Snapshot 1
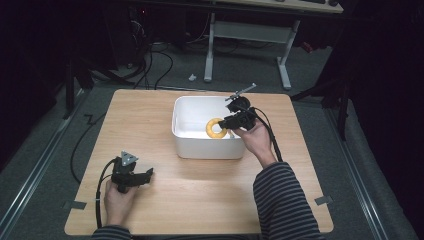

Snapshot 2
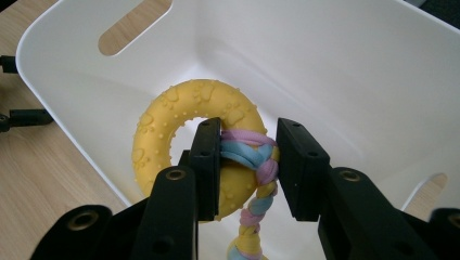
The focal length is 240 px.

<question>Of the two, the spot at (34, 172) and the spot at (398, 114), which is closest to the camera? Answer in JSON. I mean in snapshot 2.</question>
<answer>{"result": "spot at (398, 114)"}</answer>
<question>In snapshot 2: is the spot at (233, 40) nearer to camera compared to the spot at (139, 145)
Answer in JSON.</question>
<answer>{"result": false}</answer>
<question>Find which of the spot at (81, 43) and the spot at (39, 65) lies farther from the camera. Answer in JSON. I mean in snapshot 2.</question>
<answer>{"result": "spot at (81, 43)"}</answer>
